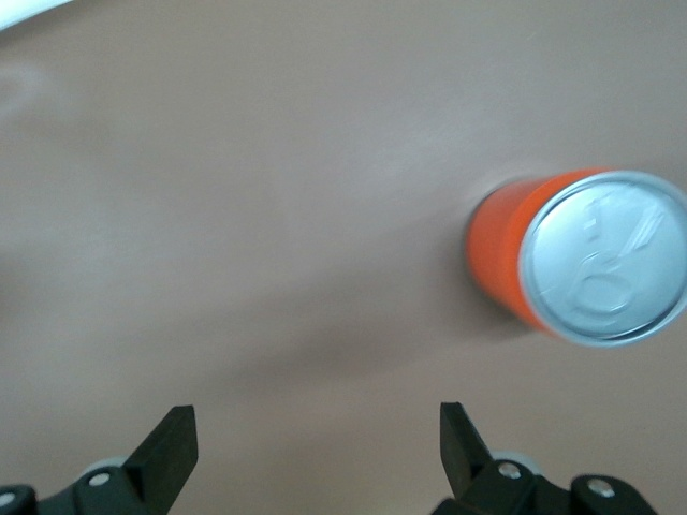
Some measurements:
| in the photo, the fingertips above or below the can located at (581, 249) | Below. |
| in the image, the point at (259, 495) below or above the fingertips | Below. |
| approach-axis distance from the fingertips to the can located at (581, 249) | 22.6 centimeters. |
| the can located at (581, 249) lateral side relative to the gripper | Right. |
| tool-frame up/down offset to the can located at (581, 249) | Up 4.3 centimeters. |
